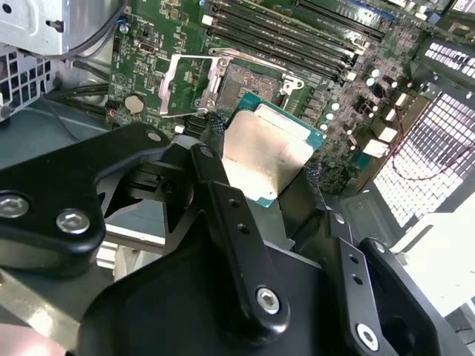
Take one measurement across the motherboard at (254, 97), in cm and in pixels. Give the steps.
Real size ≈ 32.2 cm
Opposite edges: (108, 97), (415, 97)
Size in the image = 415 − 108 = 307 px
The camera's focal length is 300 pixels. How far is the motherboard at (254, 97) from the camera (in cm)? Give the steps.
Distance from the camera = focal length × real size / size in the image = 300 × 32.2 / 307 = 31.5 cm
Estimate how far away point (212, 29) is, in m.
0.274
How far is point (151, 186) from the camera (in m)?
0.103
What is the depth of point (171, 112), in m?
0.329
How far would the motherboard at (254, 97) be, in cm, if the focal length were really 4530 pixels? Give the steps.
Distance from the camera = focal length × real size / size in the image = 4530 × 32.2 / 307 = 475.1 cm
